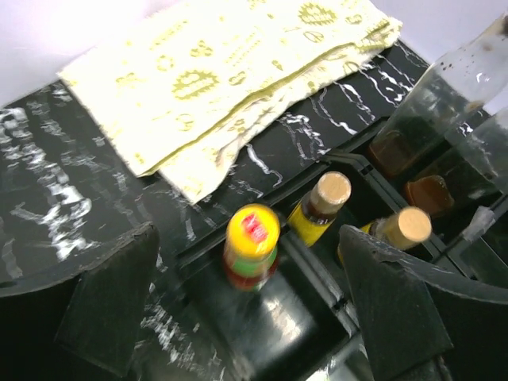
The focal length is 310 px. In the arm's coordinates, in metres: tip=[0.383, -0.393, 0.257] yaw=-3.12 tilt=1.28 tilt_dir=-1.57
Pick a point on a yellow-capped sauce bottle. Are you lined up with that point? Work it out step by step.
Yellow-capped sauce bottle: at (251, 259)
Going straight down, the gripper lands at: (245, 259)
Error right in the picture ≈ 0.004 m
Error up in the picture ≈ 0.001 m
Picture right, in the arm's axes = (cos(yaw), sin(yaw)) = (cos(-3.12), sin(-3.12)) = (-1.000, -0.022)
Picture up, in the arm's axes = (-sin(yaw), cos(yaw)) = (0.022, -1.000)
Move = error right × picture right + error up × picture up = 0.004 × (-1.000, -0.022) + 0.001 × (0.022, -1.000) = (-0.004, -0.001) m
Goal = tip + move = (0.383, -0.393) + (-0.004, -0.001) = (0.379, -0.394) m
Distance to move = √((-0.004)² + (-0.001)²) = 0.004 m
Lined up (within 0.02 m)? 0.004 < 0.02, so yes
